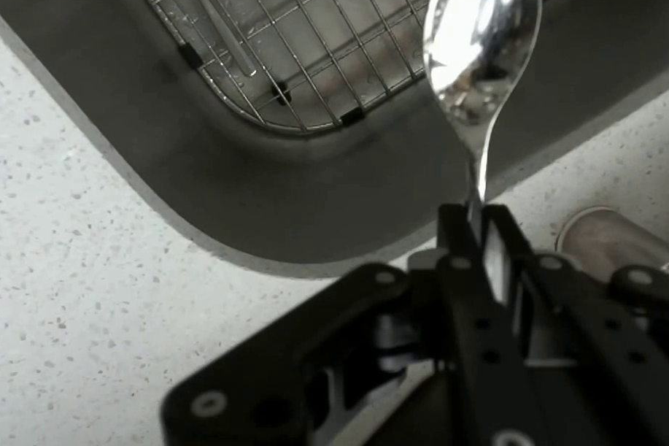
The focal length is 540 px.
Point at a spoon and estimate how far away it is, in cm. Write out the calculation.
Position in the image: (486, 1)
Edges: (424, 66), (512, 89)
Apparent size = √((512 - 424)² + (89 - 66)²) = 91 px
Actual size ≈ 2.7 cm
Depth = focal length × actual size / apparent size = 540 × 2.7 / 91 = 16.0 cm
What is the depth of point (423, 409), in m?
0.085
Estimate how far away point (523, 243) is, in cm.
14.1
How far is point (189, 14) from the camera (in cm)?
43.0
